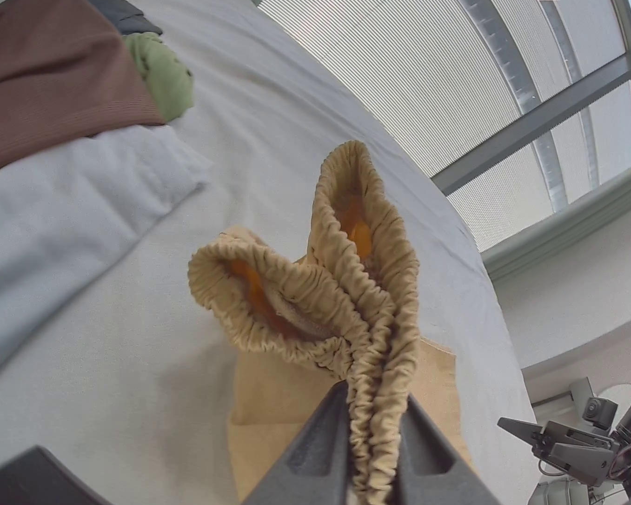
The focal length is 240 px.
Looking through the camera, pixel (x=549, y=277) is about 132.6cm away.
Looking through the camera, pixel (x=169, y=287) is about 16.7cm away.
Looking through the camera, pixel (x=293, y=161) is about 34.3cm away.
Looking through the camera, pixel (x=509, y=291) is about 154.8cm away.
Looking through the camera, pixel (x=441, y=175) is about 130.5cm away.
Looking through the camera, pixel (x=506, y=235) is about 143.5cm away.
